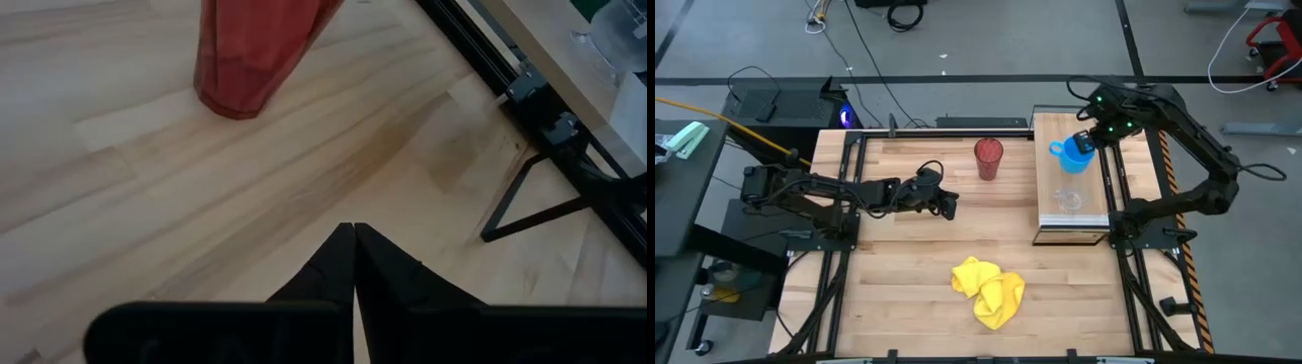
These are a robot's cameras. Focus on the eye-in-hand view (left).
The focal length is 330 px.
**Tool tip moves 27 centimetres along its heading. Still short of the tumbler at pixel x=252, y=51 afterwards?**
no

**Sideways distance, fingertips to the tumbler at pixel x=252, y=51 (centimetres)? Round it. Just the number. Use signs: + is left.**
6

